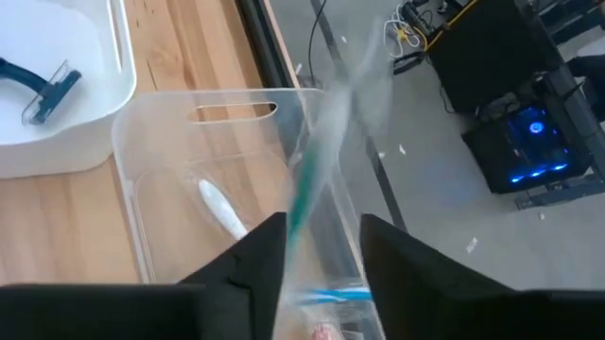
Measured left/right from the fingertips, the toothbrush near 215,199 sits 6.9 centimeters to the left.
The approach-axis offset between the TCP and the blue razor near 53,89 is 8.7 centimeters.
The remaining forward travel before the fingers are even with the toothbrush near 215,199 is 9.5 centimeters.
The horizontal and vertical correction to target the blue razor near 53,89 is 15.5 centimeters to the left and 3.9 centimeters up.
